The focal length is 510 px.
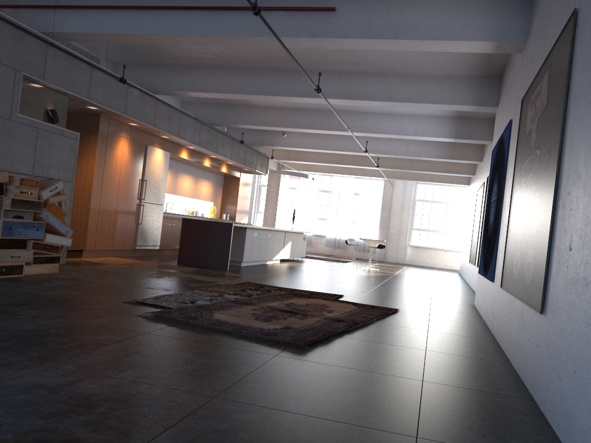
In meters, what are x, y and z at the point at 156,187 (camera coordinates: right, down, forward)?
(-3.62, -1.03, 11.53)

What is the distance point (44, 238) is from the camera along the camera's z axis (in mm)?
6869

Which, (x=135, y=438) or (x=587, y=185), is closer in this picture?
(x=135, y=438)

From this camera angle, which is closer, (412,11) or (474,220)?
(412,11)

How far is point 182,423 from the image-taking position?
7.90 feet

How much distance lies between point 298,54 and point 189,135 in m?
4.14

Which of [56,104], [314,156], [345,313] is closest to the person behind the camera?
[345,313]

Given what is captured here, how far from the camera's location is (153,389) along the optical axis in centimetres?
284

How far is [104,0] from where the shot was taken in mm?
7337

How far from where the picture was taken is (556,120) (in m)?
3.73

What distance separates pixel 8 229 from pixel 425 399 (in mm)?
5516

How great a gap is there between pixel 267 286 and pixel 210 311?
2941 millimetres

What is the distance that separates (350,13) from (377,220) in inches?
680

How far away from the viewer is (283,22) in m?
6.71

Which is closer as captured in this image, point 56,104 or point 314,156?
point 56,104

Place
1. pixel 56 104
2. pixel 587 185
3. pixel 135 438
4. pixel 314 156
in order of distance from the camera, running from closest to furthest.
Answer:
pixel 135 438 < pixel 587 185 < pixel 56 104 < pixel 314 156

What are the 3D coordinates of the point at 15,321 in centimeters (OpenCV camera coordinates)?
(-238, 70, 404)

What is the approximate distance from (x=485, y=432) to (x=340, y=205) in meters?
21.4

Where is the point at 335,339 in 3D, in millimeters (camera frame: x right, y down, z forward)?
(171, 991, 4739)

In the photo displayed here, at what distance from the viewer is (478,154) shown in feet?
47.4

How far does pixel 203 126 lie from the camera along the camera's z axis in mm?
12495

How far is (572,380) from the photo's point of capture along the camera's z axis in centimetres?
266

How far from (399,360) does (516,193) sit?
2318mm
